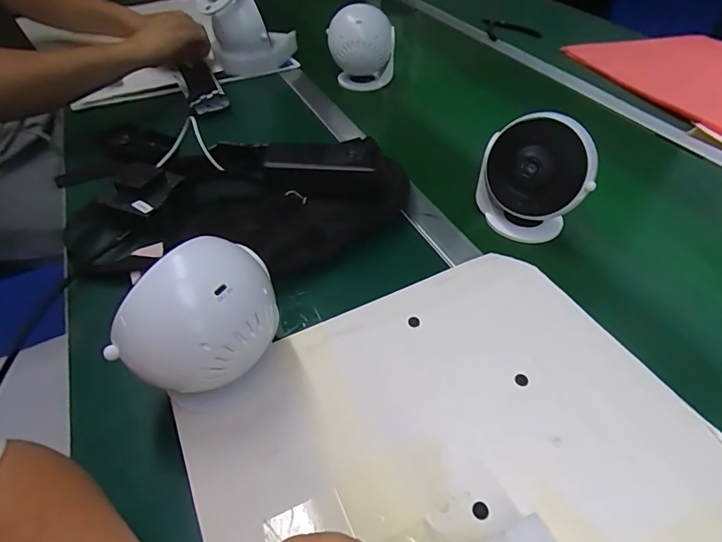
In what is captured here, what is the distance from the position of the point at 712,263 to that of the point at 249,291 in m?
1.212

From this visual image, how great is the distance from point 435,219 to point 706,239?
92.8 cm

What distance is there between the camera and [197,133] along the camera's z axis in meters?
0.548

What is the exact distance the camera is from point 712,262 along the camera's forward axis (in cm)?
107.6

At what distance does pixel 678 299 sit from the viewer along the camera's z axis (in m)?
1.144

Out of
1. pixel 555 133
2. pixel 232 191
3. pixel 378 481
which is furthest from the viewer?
pixel 232 191

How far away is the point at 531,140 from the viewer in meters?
0.443

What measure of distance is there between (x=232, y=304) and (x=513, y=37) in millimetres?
1010

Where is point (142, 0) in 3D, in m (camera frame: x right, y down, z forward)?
(-0.544, -0.676, 1.135)

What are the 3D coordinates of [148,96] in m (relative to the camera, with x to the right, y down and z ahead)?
(-0.351, -0.289, 0.758)

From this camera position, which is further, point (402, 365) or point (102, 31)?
point (102, 31)

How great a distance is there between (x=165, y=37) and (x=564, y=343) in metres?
0.700

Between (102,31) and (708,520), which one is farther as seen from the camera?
(102,31)

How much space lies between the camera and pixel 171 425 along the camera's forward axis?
36.4cm

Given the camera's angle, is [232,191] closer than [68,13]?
Yes

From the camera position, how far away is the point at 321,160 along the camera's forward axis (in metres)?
0.505

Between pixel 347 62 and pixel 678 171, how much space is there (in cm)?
83.9

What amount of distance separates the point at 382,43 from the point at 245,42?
24.1cm

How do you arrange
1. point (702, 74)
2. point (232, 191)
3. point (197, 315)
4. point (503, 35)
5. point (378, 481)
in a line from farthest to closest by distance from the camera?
point (503, 35)
point (702, 74)
point (232, 191)
point (378, 481)
point (197, 315)

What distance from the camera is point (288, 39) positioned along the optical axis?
85.4 centimetres

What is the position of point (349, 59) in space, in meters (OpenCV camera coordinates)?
(-0.019, -0.354, 0.747)

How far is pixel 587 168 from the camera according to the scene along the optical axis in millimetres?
426

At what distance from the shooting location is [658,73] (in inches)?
33.90
